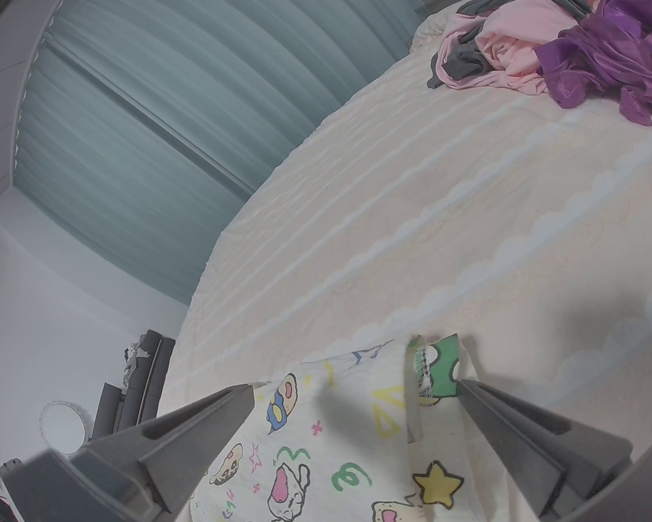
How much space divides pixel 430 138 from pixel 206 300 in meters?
0.734

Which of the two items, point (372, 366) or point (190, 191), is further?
point (190, 191)

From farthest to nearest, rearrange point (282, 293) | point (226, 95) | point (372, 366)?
point (226, 95)
point (282, 293)
point (372, 366)

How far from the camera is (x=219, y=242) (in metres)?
1.206

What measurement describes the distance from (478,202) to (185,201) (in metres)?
1.786

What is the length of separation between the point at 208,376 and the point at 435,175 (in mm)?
462

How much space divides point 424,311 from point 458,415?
7.1 centimetres

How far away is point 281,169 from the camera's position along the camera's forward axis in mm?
960

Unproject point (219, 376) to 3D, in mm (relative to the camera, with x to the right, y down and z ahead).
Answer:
(-175, 181, 311)

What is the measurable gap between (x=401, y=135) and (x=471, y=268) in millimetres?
266

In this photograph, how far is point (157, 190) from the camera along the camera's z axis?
1.377 metres

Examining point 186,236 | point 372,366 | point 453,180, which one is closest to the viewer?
point 372,366

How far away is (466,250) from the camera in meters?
0.132

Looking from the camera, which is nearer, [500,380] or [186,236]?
[500,380]

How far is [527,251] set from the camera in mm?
100

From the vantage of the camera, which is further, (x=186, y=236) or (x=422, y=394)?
(x=186, y=236)

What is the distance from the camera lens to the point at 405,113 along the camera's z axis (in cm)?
34.3

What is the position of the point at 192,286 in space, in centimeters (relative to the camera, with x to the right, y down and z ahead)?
(-131.8, 22.9, 200.4)

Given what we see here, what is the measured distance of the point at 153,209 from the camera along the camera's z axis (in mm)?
1462

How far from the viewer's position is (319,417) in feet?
0.324

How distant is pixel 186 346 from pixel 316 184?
1.996 ft

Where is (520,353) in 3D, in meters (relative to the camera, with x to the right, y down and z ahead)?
(0.097, 0.045, 0.079)

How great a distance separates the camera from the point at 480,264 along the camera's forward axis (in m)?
0.120
